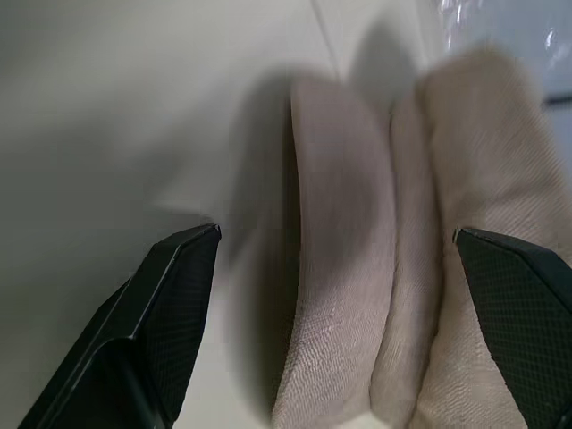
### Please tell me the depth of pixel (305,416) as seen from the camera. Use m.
0.111 m from the camera.

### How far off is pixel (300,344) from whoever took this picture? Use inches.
About 4.0 in.

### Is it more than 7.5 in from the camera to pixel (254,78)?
no

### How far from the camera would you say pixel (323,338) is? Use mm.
I'd say 106 mm.

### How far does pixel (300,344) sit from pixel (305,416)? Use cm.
They're about 2.9 cm apart.

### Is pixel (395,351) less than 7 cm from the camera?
no

